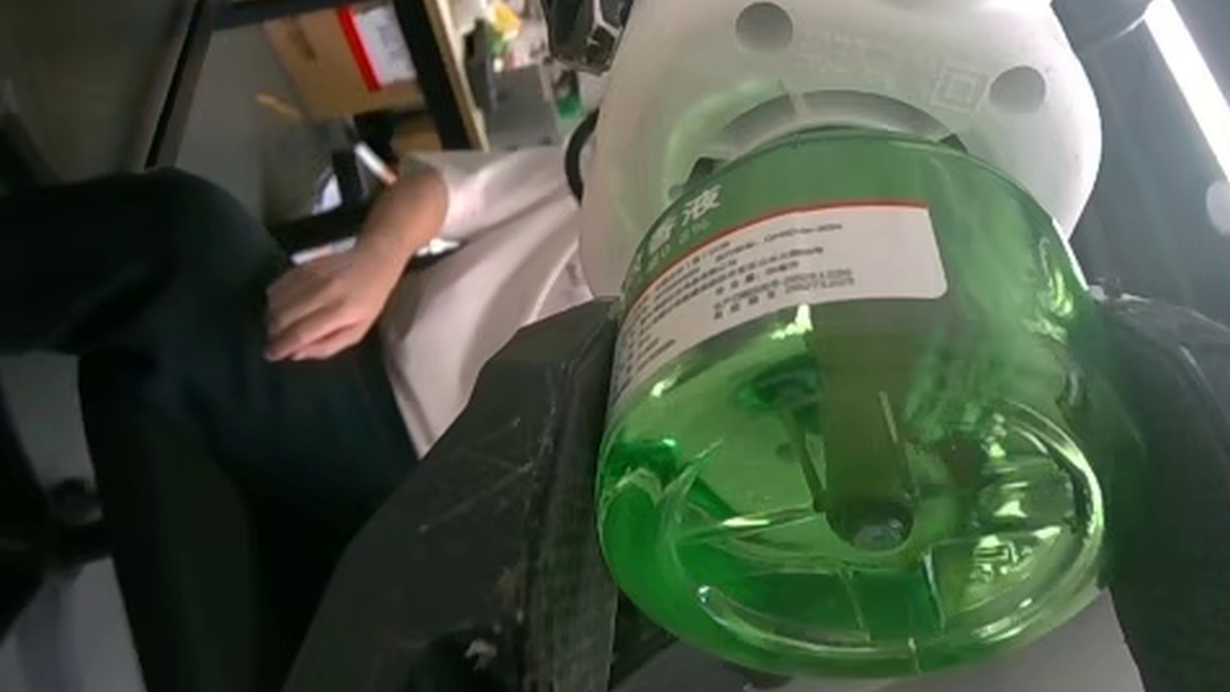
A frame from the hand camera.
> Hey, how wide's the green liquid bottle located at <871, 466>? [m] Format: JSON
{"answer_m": 0.04}
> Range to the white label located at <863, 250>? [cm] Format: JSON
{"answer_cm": 8}
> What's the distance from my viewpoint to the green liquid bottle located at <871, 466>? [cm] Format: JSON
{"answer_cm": 8}
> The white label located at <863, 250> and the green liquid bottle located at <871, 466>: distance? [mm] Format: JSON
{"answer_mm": 17}
